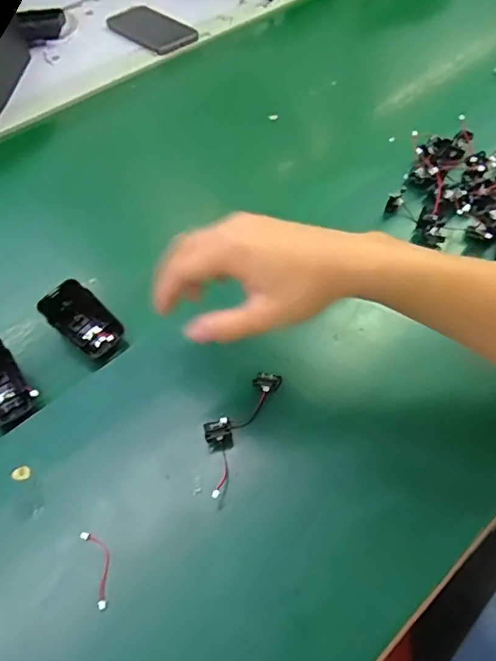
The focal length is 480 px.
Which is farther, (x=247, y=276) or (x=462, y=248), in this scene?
(x=462, y=248)

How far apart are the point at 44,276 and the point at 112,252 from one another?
13.2cm

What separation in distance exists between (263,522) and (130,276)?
2.215ft

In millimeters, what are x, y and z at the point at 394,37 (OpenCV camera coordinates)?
(262, -522, 881)

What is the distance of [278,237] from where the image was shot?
0.998 ft

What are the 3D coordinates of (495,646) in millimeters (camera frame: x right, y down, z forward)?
(202, 258, 376)

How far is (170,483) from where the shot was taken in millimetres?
353

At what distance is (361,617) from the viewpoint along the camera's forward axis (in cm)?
33.1

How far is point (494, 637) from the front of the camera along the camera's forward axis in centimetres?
37.8

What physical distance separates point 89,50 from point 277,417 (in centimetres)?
68.7

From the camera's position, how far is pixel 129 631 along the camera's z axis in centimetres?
30.5

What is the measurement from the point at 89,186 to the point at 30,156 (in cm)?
10.1

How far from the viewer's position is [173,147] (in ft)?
2.76

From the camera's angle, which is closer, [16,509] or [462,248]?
[16,509]

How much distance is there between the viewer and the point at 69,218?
2.877 feet

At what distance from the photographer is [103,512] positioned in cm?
34.1

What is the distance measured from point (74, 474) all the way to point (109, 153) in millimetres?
639

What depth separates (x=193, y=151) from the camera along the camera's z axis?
86.3 cm

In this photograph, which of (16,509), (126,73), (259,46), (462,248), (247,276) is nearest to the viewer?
(247,276)

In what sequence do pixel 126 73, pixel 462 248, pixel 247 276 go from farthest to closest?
pixel 126 73 > pixel 462 248 > pixel 247 276

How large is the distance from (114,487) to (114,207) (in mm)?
648

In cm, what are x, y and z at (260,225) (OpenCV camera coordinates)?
(0.8, -6.7, 30.9)

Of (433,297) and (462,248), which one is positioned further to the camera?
(462,248)
